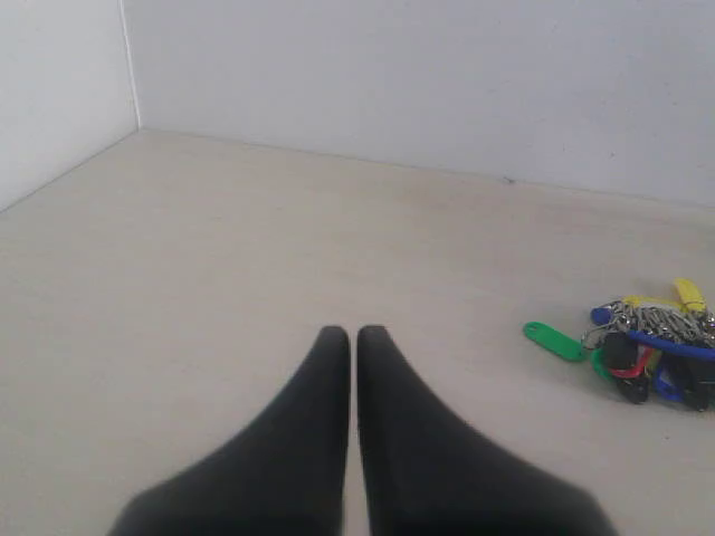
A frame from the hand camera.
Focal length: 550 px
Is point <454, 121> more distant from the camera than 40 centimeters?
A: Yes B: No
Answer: A
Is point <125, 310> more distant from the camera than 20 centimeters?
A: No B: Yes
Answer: B
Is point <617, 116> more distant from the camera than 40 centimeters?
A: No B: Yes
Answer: B
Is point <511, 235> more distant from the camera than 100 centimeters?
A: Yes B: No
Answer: B
